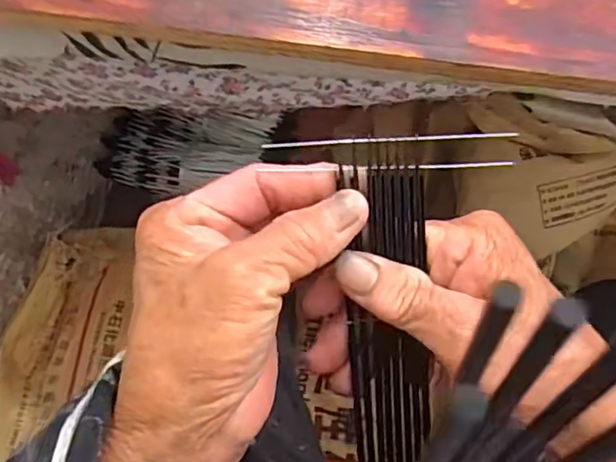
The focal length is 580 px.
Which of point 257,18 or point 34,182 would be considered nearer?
point 257,18

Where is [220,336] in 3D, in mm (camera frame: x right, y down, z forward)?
(-30, 35, 197)

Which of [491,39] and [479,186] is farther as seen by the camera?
[479,186]

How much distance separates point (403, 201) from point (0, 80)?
48.2 centimetres

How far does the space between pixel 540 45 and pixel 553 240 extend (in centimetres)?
54.6

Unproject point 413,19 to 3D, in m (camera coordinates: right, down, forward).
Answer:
(0.063, -0.126, 0.338)

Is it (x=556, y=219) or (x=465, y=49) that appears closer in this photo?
(x=465, y=49)

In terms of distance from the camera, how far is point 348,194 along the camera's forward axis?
0.744 feet

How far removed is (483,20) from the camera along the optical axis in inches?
12.92

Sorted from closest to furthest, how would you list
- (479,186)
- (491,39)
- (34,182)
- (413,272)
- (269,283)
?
(269,283) < (413,272) < (491,39) < (479,186) < (34,182)

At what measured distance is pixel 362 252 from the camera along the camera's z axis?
23.8cm

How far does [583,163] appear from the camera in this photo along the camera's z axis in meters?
0.79

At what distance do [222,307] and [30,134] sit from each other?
0.77 meters

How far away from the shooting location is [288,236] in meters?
0.21

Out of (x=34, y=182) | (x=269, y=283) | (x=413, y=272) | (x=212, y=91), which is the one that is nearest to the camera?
(x=269, y=283)

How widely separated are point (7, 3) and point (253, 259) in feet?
0.93

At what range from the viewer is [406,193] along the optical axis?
23.3 centimetres

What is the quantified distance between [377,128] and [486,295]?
0.79 meters

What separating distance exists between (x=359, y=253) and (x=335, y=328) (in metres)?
0.04

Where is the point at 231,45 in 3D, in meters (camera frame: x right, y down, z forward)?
(-0.047, -0.116, 0.356)

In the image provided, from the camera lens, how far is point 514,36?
0.32 meters

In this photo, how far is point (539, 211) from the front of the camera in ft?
2.59

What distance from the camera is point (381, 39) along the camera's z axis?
33.7cm
